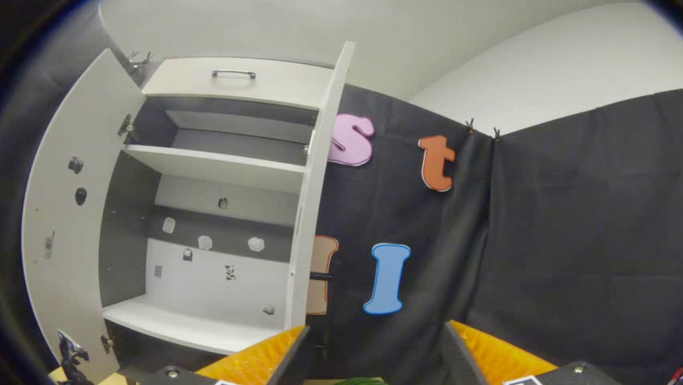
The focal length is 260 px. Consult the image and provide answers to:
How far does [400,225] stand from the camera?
3.039 feet

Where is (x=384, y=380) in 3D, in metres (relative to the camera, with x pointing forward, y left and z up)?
(0.794, -0.156, -0.888)

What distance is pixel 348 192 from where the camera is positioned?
0.914 metres

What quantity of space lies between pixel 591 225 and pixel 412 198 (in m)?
0.694

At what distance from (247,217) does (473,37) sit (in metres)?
1.935

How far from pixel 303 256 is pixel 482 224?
3.283 ft

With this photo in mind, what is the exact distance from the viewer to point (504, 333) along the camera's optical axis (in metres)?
0.705

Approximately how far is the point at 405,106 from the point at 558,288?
1.042 meters

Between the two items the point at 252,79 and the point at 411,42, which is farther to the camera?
the point at 411,42

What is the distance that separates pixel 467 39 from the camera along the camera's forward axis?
1.412 m

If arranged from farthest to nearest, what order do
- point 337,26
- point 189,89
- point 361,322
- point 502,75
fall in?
point 337,26 → point 502,75 → point 361,322 → point 189,89

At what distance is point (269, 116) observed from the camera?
594 mm

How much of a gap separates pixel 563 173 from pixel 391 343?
1032 mm

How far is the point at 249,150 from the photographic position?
0.775 metres

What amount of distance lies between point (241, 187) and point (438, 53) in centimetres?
182.9

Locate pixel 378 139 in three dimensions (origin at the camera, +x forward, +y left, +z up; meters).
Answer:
(0.980, -0.140, 0.238)

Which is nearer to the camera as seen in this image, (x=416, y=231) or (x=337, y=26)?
(x=416, y=231)

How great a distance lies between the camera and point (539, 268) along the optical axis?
0.693 m

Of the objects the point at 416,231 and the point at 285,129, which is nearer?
the point at 285,129

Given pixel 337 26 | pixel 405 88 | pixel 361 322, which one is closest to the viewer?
pixel 361 322

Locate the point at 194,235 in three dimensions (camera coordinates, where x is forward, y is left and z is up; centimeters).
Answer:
(68.2, 45.1, -13.1)

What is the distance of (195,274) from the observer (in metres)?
0.660

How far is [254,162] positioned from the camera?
0.493 meters
